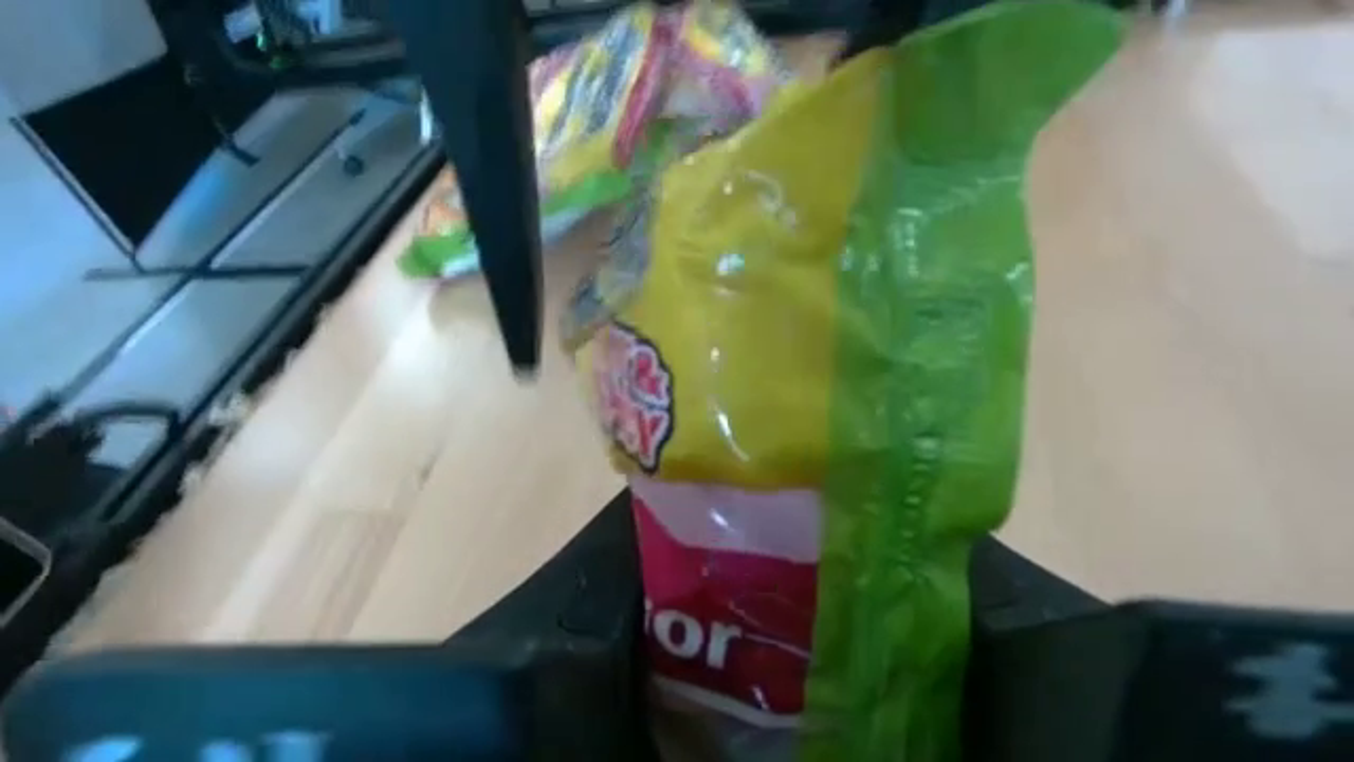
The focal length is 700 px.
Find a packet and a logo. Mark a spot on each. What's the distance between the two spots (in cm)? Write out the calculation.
Packet: at (796, 327), depth: about 6.4 cm
Logo: at (631, 379), depth: about 7.1 cm
Offset across the image: about 1.6 cm
Depth offset = 7.1 - 6.4 = 0.7 cm
Total distance = sqrt(offset across the image^2 + depth offset^2) = sqrt(1.6^2 + 0.7^2) = 1.7 cm
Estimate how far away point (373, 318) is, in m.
0.295
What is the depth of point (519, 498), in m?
0.213
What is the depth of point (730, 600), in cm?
6.9
